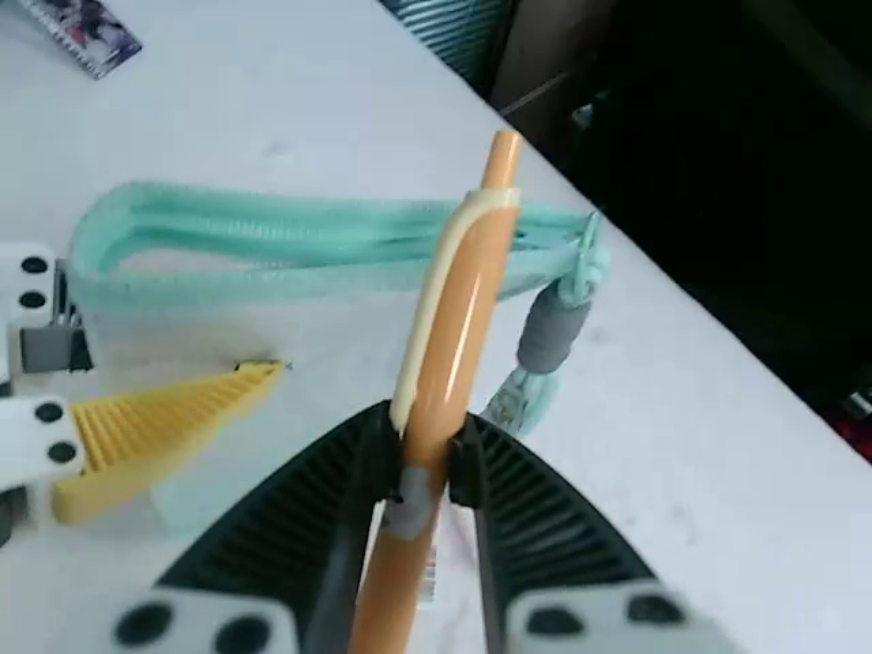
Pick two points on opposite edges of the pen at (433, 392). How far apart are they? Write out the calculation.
Actual size: about 1.6 cm
Endpoints: (398, 383), (469, 402)
Size in the image = sqrt((469 - 398)^2 + (402 - 383)^2) = 73 px
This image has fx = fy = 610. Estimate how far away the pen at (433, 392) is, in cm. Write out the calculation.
Distance from the camera = focal length * actual size / size in the image = 610 * 1.6 / 73 = 13.4 cm
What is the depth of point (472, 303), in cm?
13.0
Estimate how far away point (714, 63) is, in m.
0.48
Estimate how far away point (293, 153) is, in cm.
44.9
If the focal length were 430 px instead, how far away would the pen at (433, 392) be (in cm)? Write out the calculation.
Distance from the camera = focal length * actual size / size in the image = 430 * 1.6 / 73 = 9.4 cm
